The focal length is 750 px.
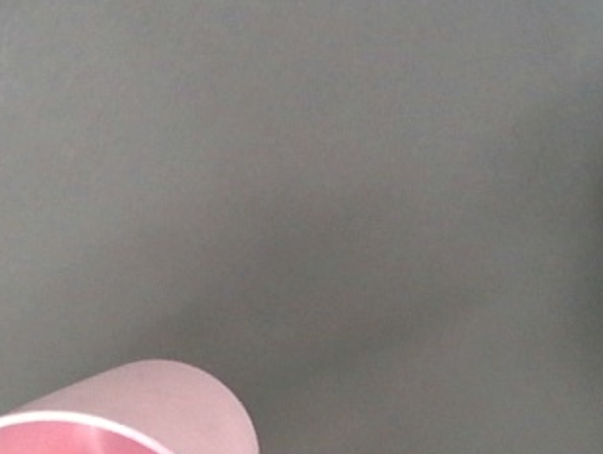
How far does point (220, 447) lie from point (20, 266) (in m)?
0.306

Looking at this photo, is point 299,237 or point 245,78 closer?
point 245,78

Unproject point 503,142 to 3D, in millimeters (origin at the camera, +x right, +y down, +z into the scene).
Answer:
(106, -43, 405)

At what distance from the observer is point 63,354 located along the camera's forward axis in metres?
0.442

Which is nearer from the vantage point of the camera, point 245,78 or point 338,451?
point 245,78

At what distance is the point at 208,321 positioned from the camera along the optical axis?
0.436m

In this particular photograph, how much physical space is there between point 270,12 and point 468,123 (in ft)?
0.380

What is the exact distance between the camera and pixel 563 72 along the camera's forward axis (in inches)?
15.50

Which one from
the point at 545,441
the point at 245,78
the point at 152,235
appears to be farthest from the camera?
the point at 545,441

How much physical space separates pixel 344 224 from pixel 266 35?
10.7 centimetres

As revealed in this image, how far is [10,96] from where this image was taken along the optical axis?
395 mm

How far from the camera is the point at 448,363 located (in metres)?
0.446

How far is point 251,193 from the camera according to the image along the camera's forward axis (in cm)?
41.2

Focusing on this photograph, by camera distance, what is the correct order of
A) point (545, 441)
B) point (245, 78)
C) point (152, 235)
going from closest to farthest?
point (245, 78), point (152, 235), point (545, 441)

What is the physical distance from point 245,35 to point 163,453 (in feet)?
0.938

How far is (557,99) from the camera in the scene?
1.305 feet

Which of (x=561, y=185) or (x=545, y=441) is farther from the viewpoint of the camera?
(x=545, y=441)

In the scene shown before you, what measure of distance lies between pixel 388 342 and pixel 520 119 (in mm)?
144

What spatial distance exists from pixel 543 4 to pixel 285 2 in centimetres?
12.6

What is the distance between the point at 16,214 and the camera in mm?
415

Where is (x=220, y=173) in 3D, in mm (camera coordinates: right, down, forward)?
(-44, -28, 409)

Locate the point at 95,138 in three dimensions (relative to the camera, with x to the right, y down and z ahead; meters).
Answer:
(-0.109, -0.046, 0.403)

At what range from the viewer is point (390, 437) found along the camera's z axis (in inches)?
18.18
